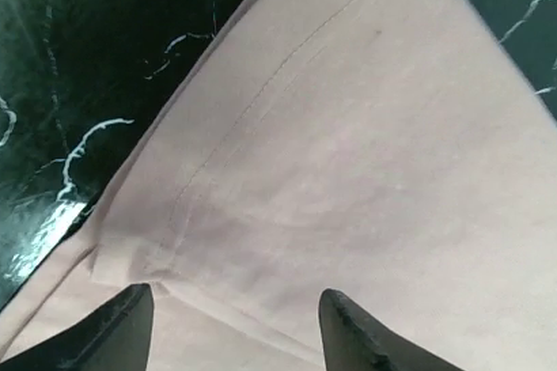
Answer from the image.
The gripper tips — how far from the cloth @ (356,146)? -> I'd put it at 74 mm.
